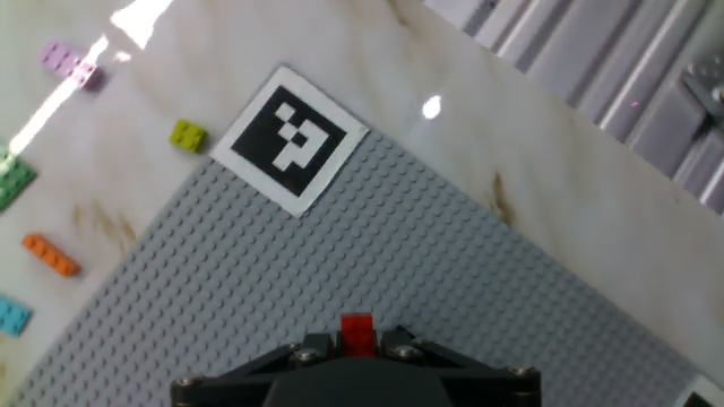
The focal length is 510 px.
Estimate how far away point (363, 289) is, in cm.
30.2
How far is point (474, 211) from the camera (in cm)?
31.4
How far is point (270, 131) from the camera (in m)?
0.305
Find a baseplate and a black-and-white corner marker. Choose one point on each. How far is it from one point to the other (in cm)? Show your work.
Baseplate: at (240, 276), depth ~ 29.9 cm
Black-and-white corner marker: at (292, 137), depth ~ 30.6 cm
Gap across the image ~ 8.7 cm
Depth gap = 30.6 - 29.9 = 0.7 cm
Total distance = sqrt(gap across the image**2 + depth gap**2) = sqrt(8.7**2 + 0.7**2) = 8.7 cm
